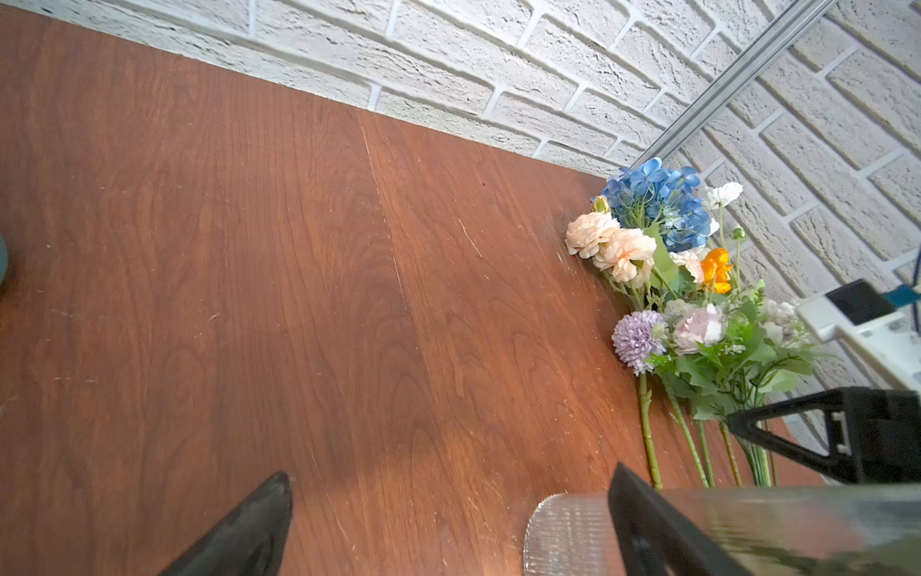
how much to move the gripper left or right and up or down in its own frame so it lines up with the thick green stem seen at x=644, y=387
22.0 cm to the right, 16.5 cm down.

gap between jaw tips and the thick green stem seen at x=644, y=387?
35.5 cm.

